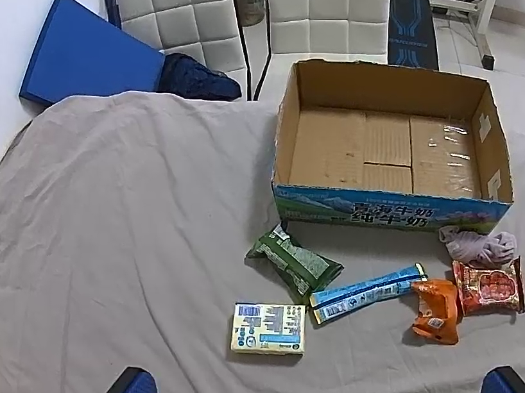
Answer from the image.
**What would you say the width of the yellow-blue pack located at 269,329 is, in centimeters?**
around 5.8 cm

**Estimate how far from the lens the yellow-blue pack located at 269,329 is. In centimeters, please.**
around 43.2 cm

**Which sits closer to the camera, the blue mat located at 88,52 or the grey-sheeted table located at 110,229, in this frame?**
the grey-sheeted table

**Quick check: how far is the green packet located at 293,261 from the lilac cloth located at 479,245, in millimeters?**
around 231 mm

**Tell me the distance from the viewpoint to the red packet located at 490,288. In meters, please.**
around 0.451 m

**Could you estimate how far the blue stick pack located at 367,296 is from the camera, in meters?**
around 0.454 m

